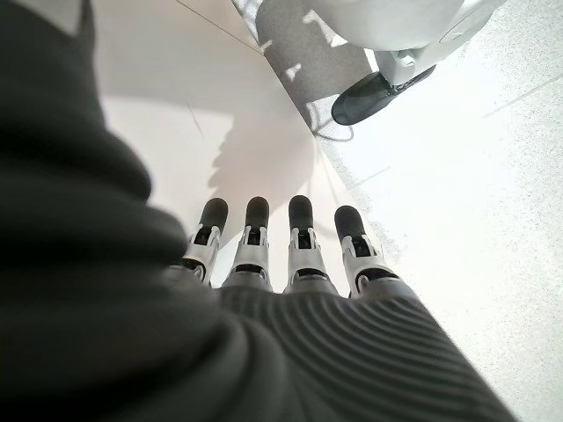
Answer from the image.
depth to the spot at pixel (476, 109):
17.4 in
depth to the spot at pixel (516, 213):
18.1 in
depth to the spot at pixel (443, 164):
19.1 in
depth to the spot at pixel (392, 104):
19.1 in
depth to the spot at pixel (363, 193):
21.8 in
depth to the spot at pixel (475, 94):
17.1 in
